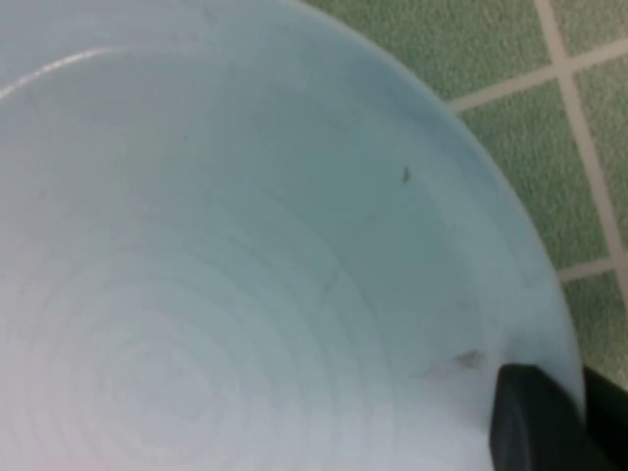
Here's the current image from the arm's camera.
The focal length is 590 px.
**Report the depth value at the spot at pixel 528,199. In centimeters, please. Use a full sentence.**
The z-distance from the camera to the spot at pixel 528,199 is 14.5 centimeters.

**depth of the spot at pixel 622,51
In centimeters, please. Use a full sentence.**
Looking through the camera, the spot at pixel 622,51 is about 13.7 centimeters away.

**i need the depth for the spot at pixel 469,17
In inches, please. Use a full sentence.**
Relative to the camera, the spot at pixel 469,17 sits at a depth of 5.6 inches.

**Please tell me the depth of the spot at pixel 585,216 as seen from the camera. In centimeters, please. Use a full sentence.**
The z-distance from the camera to the spot at pixel 585,216 is 14.4 centimeters.

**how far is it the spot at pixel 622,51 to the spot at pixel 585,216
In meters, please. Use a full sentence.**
The spot at pixel 585,216 lies at a distance from the spot at pixel 622,51 of about 0.039 meters.

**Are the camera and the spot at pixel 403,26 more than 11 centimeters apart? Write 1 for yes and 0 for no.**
1

